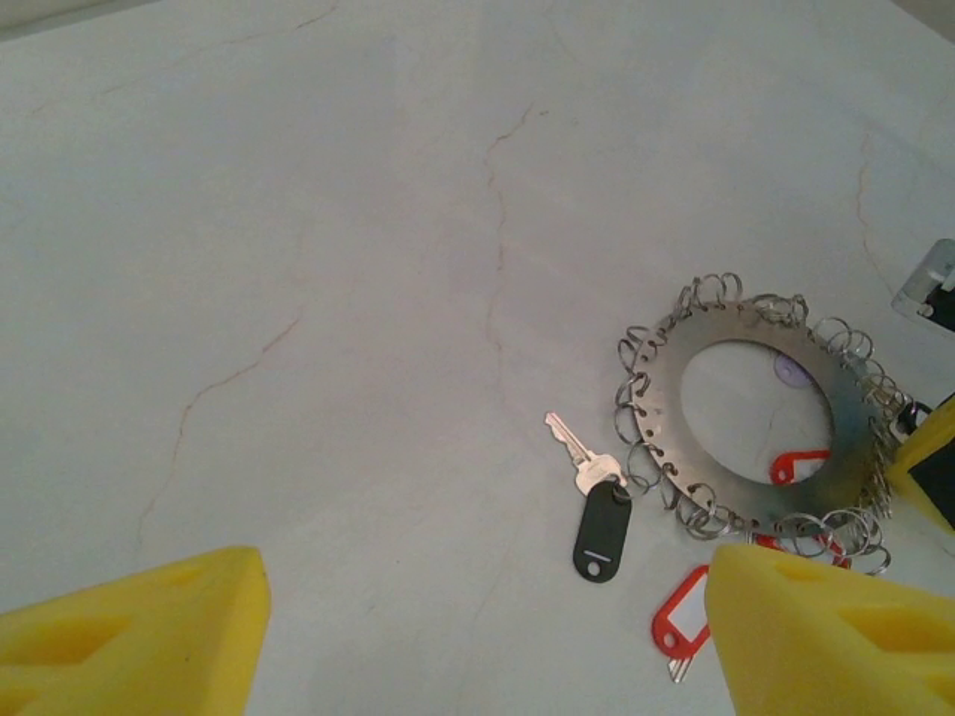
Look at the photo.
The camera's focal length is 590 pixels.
Q: After giving the photo a quarter turn to the right, is the gripper above or below the black tag at x=602, y=533?
A: Above
Q: In a list sorted by decreasing x-coordinate, would an object exactly at the image centre come after or before the red-tagged key at x=678, y=610?
A: After
